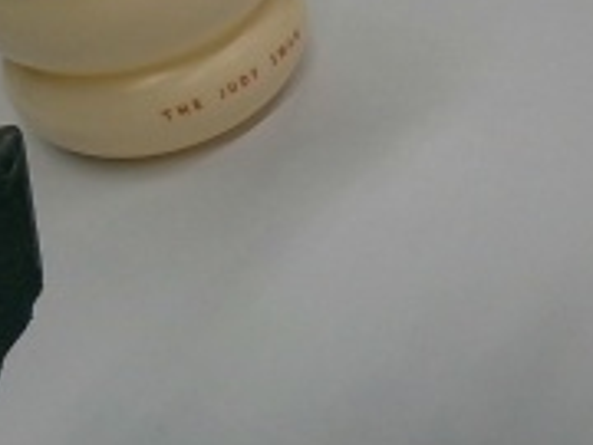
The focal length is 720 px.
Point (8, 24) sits 0.188 meters from the camera.
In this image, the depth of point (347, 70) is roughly 0.241 meters.
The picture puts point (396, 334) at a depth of 0.168 meters.
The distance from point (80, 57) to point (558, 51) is 0.148 meters.
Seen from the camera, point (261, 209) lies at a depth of 0.203 meters.
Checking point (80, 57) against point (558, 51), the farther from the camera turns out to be point (558, 51).
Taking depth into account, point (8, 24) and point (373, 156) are 0.107 meters apart.
